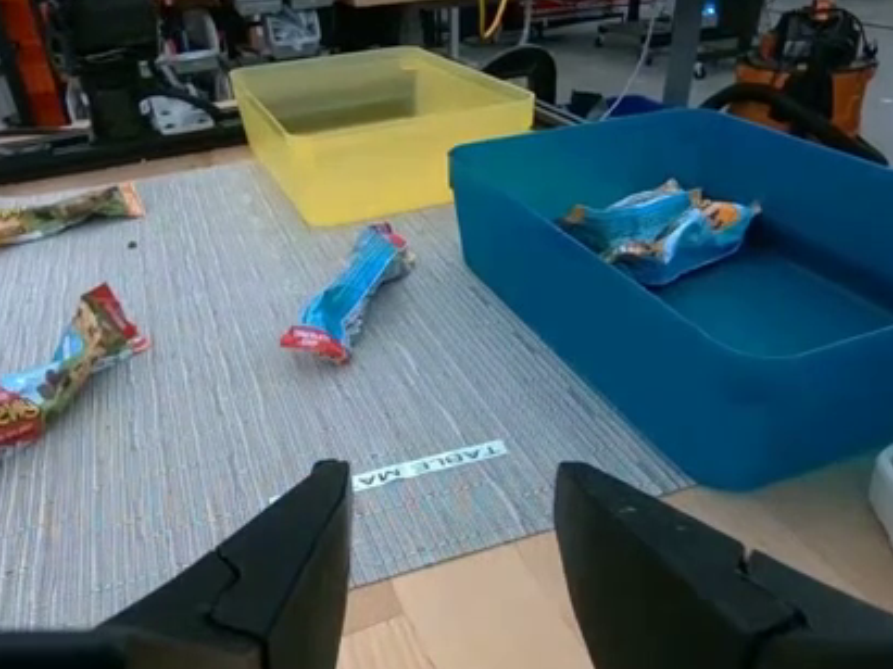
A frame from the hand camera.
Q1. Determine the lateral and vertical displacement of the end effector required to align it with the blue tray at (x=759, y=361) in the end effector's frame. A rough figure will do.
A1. Right by 11 cm, down by 2 cm.

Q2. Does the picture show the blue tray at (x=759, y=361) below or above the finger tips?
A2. Above.

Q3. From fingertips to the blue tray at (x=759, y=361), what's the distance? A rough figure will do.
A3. Approx. 16 cm.

